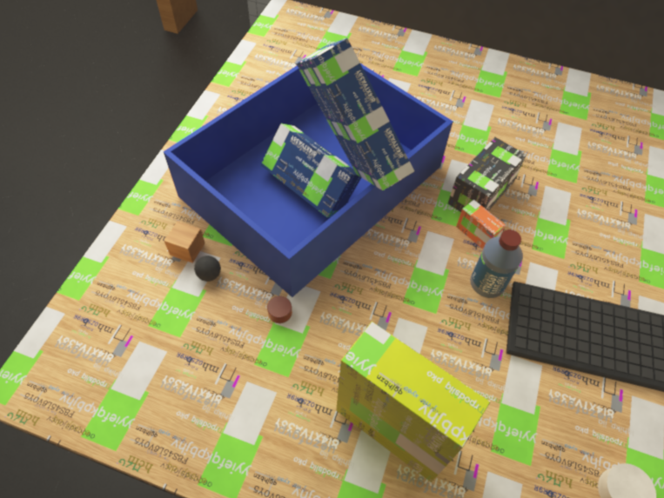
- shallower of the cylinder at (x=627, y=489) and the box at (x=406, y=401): The box
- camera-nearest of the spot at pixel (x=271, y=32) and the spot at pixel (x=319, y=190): The spot at pixel (x=319, y=190)
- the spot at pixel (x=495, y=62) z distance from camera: 49.0 inches
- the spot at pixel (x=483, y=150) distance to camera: 39.0 inches
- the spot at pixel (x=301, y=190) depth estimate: 38.6 inches
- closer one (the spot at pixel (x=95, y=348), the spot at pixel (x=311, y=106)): The spot at pixel (x=95, y=348)
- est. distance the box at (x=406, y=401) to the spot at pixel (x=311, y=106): 28.3 inches
